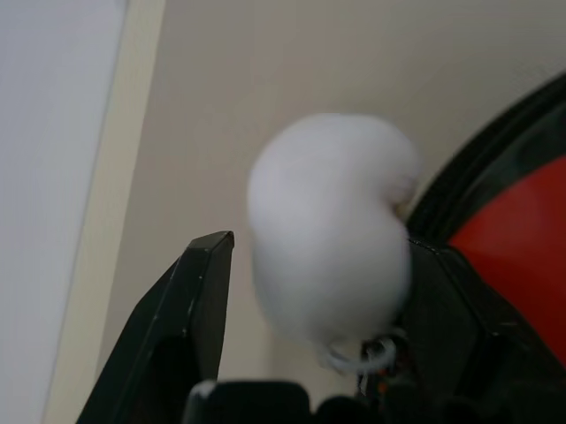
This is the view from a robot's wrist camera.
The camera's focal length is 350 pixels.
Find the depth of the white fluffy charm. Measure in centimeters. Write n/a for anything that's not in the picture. 7.8
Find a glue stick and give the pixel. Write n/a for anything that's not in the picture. n/a
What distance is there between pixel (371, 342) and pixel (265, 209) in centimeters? 4.2
